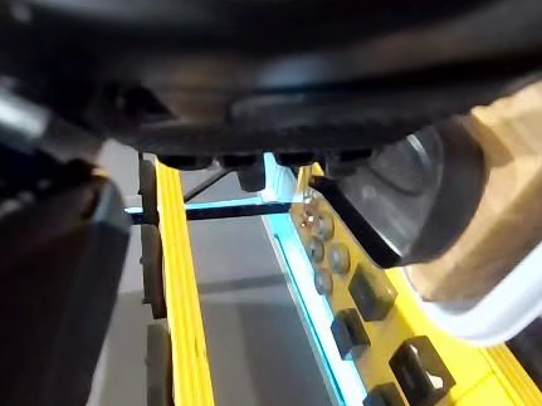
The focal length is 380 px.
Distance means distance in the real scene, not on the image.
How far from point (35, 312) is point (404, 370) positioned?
87.6cm

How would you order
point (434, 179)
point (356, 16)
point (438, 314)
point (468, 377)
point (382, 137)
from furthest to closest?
point (468, 377), point (438, 314), point (434, 179), point (382, 137), point (356, 16)

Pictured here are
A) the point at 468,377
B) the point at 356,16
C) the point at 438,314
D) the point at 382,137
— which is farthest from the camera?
the point at 468,377

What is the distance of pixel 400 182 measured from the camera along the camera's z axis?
0.973ft

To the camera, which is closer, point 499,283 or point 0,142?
point 0,142

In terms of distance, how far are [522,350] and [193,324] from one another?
69.5 centimetres

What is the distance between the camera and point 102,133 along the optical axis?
0.218 ft

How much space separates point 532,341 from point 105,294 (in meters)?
1.012

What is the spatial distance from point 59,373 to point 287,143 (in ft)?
0.198

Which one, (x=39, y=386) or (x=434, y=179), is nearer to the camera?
(x=39, y=386)

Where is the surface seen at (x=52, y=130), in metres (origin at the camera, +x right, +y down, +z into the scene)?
(-0.035, -0.012, 0.058)

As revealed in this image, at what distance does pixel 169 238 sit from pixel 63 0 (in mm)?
697

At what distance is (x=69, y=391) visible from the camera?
0.209 feet

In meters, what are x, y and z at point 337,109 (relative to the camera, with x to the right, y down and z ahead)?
(0.011, -0.015, 0.065)

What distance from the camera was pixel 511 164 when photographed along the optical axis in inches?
9.73

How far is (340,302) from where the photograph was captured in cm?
113.0

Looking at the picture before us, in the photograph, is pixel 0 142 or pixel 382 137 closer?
pixel 0 142

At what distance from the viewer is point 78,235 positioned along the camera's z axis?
2.37 inches

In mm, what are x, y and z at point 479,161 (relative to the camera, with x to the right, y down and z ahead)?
(130, -25, 257)

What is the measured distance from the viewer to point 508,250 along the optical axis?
0.900 feet

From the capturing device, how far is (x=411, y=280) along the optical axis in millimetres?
339

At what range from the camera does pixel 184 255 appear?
0.694 metres

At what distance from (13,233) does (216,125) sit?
0.038 meters
